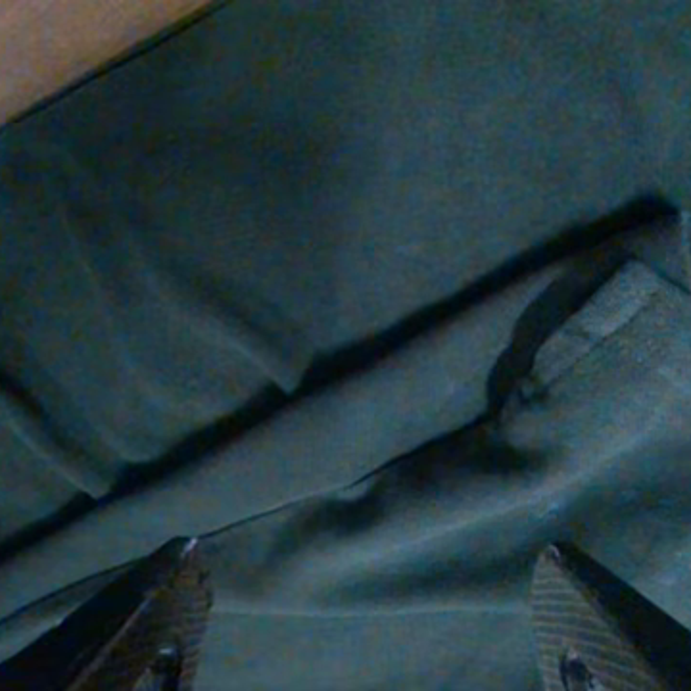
Q1. Forward gap along the approach axis between gripper tips and the black fabric located at x=158, y=334? Reply in plain English.
A1. I'd say 14.1 cm.

Q2. Exercise: find the lateral displacement from the fingertips to the black fabric located at x=158, y=334. Reply in plain English.
A2. Should be 8.0 cm to the left.

